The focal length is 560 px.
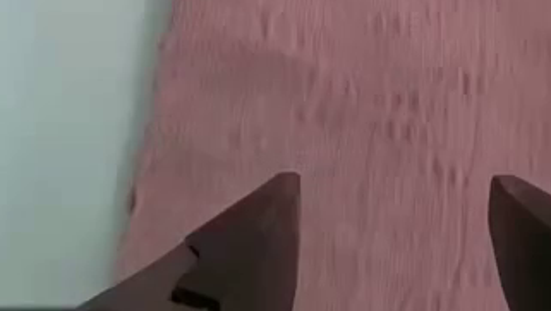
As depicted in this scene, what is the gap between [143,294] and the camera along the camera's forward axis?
0.064 meters

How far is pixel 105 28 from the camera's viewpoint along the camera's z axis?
0.508 feet

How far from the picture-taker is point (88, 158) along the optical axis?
15.1 cm

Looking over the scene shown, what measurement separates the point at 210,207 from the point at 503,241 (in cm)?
8.2

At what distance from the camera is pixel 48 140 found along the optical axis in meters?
0.148

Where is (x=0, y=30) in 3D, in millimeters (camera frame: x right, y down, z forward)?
(-70, -32, 148)

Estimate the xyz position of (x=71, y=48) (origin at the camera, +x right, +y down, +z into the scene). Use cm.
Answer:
(-5.4, -2.8, 15.1)

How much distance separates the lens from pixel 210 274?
2.66 inches

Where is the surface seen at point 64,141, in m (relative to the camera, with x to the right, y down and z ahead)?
(-0.053, -0.004, 0.149)

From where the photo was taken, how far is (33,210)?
0.479 ft

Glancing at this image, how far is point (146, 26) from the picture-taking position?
0.157 m

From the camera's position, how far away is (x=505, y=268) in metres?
0.094

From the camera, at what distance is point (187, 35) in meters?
0.158

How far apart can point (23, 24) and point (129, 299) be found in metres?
0.112

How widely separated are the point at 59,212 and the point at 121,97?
3.3cm

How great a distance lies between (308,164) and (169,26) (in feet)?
0.181
